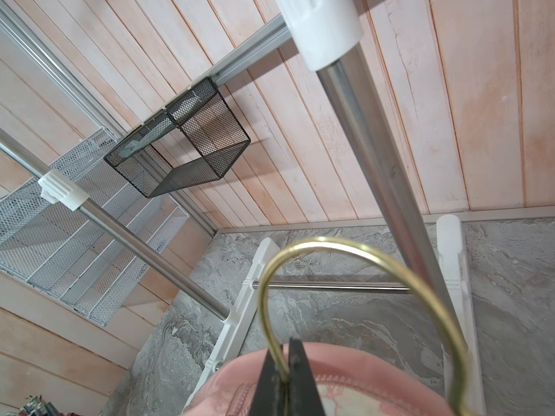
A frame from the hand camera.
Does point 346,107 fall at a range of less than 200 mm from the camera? Yep
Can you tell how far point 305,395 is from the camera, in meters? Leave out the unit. 0.066
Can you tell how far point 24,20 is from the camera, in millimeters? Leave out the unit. 633
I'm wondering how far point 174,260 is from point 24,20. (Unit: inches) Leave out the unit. 26.0
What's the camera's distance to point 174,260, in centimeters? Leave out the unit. 82.1
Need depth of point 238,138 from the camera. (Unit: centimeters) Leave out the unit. 55.4
